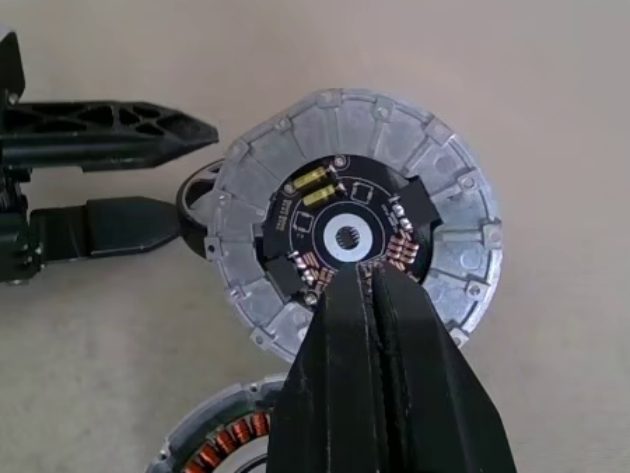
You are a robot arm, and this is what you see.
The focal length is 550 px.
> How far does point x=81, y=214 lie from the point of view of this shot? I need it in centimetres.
Point x=81, y=214 sits about 24.4 cm away.
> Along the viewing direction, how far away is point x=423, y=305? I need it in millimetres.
I'd say 81 mm.
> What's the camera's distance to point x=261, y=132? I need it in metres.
That's 0.165 m.
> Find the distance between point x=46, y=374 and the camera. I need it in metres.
It's 0.207 m away.
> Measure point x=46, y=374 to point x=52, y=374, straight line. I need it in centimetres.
My estimate is 0.2 cm.
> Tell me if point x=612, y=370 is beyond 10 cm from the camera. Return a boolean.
true
